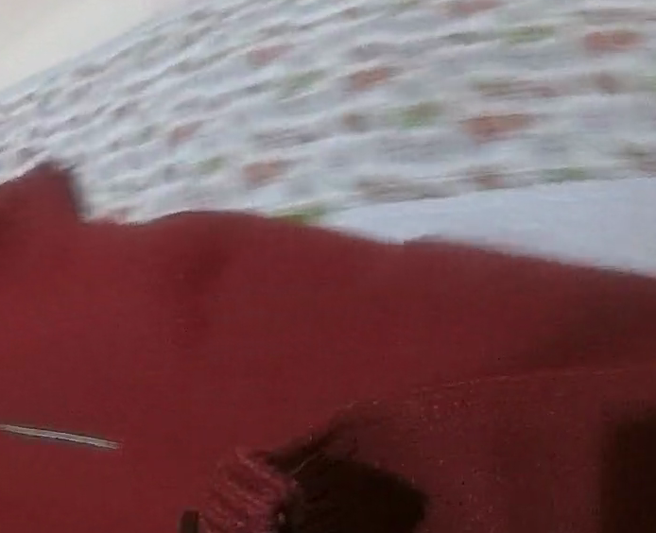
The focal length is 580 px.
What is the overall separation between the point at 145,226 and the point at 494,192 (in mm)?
162

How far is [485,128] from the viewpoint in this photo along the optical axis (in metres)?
0.20

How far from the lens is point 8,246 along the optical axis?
12.23 inches

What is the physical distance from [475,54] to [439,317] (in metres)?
0.11

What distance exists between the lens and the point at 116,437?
230mm

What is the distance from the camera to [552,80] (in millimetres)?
200

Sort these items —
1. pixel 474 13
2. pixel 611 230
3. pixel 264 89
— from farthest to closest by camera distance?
pixel 264 89 > pixel 474 13 > pixel 611 230

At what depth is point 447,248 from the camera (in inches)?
7.74

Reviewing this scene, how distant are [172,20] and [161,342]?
20.7cm

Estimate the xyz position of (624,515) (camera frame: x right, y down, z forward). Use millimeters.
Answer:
(85, 63, 135)

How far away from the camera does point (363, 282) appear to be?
0.675 feet

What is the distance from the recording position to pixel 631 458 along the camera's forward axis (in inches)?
5.48

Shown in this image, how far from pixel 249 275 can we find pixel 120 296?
0.07 m

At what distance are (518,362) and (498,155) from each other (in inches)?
2.91

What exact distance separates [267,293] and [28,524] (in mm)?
159

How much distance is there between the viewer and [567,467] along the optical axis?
0.475ft

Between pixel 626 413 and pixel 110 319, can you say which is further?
pixel 110 319

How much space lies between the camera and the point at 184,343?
0.23 m

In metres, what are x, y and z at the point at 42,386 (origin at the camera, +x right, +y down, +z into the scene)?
(-0.140, 0.056, 0.257)

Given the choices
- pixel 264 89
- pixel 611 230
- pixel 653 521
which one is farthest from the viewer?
pixel 264 89

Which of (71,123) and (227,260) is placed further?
(71,123)

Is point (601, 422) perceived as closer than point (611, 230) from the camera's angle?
Yes

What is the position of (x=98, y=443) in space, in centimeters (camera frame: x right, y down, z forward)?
(-10.0, 7.6, 23.2)
